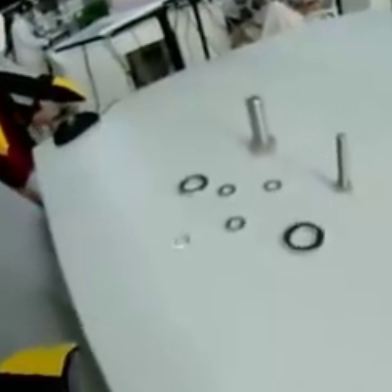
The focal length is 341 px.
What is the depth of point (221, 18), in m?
2.259
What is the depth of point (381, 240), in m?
0.256
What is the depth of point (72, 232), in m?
0.361
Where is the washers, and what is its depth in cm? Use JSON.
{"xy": [303, 236], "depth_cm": 28.1}
